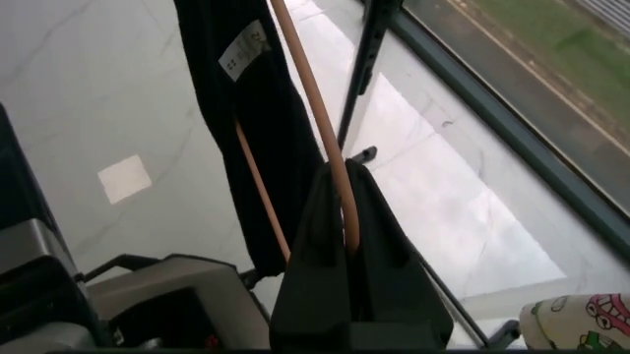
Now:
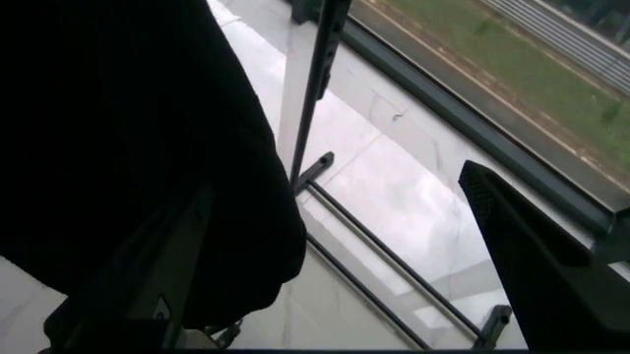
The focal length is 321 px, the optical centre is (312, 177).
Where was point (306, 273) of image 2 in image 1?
hidden
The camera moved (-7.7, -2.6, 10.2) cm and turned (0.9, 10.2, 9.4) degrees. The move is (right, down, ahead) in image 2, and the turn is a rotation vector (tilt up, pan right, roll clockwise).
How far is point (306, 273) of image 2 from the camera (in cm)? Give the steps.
Same point in image 1: hidden, so can't triangulate
Depth: about 100.5 cm
